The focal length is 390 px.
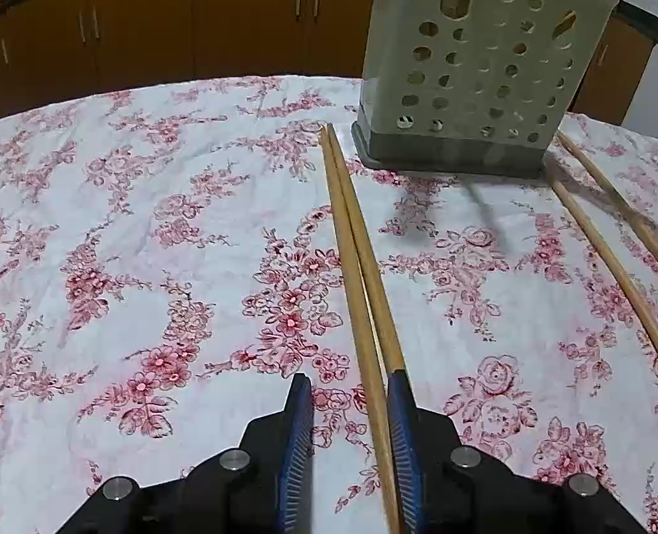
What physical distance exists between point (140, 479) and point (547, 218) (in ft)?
0.800

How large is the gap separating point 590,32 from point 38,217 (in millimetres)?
337

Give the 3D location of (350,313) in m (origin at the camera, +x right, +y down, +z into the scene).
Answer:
(0.008, 0.018, 0.155)

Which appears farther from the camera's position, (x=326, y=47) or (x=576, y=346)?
(x=326, y=47)

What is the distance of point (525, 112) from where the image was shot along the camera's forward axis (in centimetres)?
20.6

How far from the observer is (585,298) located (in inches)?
6.74

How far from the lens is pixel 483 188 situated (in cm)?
22.7

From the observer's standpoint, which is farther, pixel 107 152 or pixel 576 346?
pixel 107 152

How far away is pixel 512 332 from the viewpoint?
154 mm

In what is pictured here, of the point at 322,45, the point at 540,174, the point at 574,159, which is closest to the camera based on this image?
the point at 540,174

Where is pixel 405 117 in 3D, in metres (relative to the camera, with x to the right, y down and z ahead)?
(0.042, -0.086, 0.210)

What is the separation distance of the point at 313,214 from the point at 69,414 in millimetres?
144

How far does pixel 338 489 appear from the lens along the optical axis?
0.109m

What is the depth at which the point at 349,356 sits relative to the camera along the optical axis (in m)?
0.143

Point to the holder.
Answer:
(478,57)

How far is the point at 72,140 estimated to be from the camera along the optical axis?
9.46 inches

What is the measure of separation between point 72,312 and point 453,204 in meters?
0.202

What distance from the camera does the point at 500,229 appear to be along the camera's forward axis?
20.1 cm
